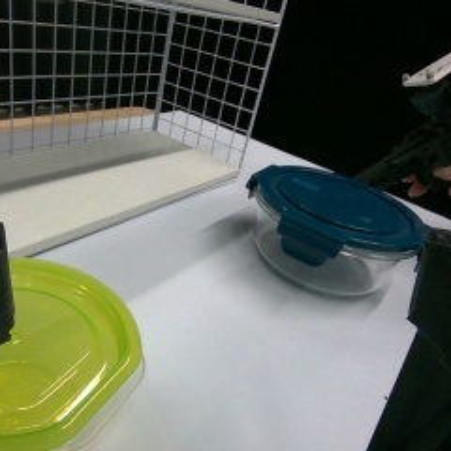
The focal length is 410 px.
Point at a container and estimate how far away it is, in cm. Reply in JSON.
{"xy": [337, 230], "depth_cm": 31.6}
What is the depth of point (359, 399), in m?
0.256
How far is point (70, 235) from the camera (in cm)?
33.9
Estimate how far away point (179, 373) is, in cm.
24.8
